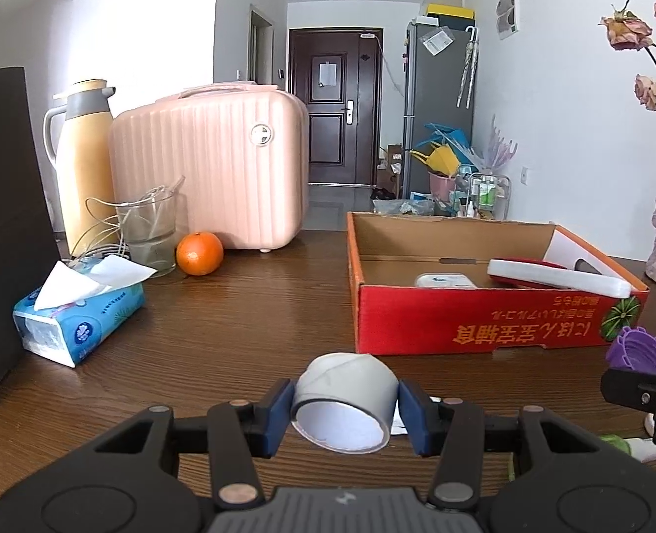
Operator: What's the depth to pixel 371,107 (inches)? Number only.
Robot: 172.3
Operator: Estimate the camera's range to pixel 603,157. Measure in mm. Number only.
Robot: 982
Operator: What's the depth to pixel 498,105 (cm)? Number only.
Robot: 209.8
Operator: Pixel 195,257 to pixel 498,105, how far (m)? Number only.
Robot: 2.345
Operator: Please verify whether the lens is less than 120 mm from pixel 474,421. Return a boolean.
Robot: True
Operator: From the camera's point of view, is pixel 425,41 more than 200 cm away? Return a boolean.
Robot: True
